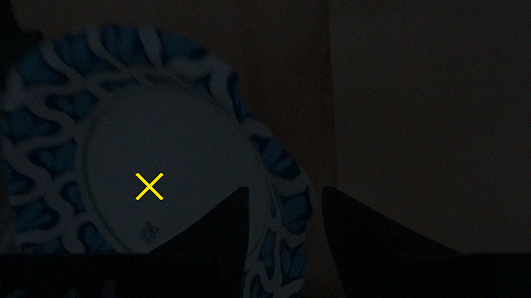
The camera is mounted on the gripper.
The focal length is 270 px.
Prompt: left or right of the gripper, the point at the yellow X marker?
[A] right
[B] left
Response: B

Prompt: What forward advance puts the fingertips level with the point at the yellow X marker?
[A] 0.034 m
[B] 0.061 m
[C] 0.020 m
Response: B

